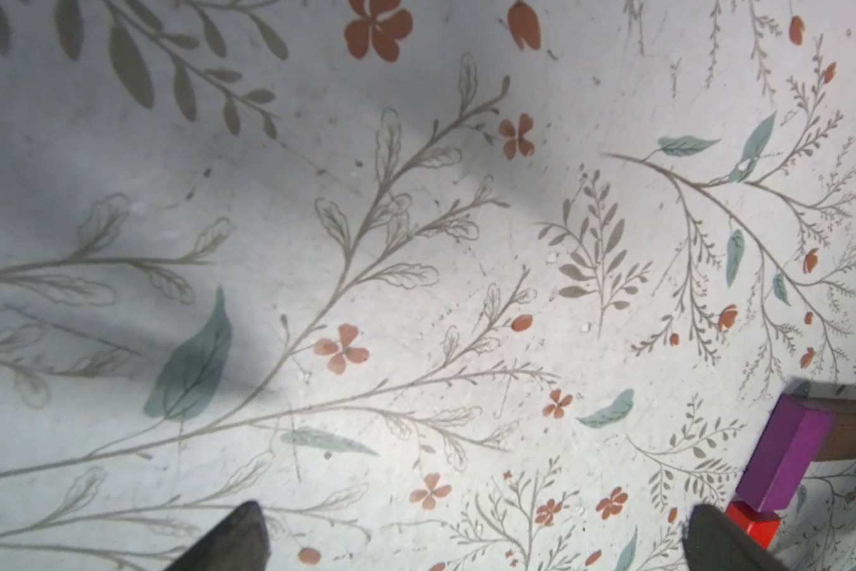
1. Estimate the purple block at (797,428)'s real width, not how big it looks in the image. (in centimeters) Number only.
3.0
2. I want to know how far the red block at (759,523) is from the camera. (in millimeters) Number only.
227
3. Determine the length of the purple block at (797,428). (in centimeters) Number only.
5.8
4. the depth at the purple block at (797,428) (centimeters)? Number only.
21.4
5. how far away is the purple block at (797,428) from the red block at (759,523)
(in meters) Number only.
0.054
